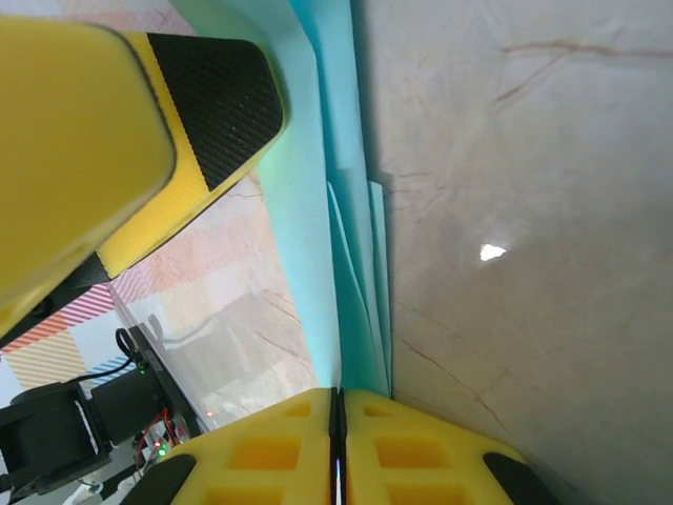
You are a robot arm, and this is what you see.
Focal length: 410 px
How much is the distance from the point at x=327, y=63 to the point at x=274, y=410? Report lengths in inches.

2.4 inches

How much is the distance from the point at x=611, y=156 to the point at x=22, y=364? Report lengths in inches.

31.2 inches

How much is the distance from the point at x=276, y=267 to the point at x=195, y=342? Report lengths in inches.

6.0 inches

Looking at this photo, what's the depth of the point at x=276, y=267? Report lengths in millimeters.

112 millimeters

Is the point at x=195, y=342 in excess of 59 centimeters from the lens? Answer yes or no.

No

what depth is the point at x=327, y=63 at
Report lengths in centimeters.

6.2 centimeters

